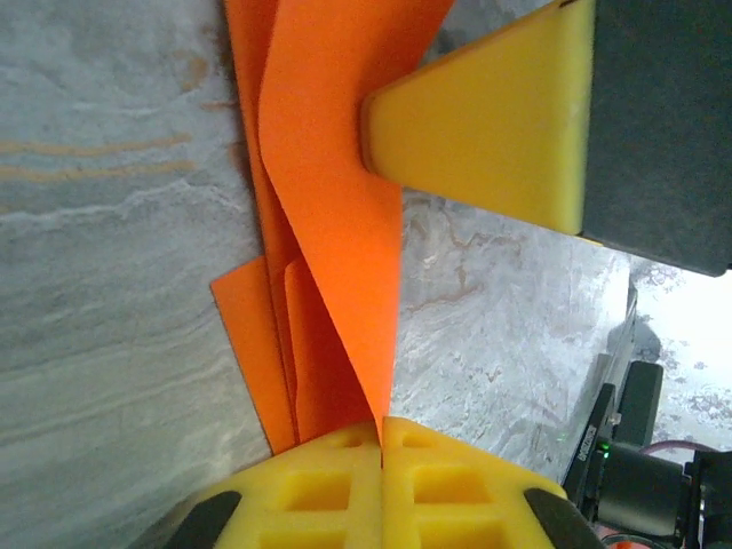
[INFO] gripper advance to level with the paper seen at (x=332, y=170): 1.1 cm
[INFO] alignment offset from the gripper axis to the paper seen at (x=332, y=170): left: 0.8 cm, up: 5.4 cm
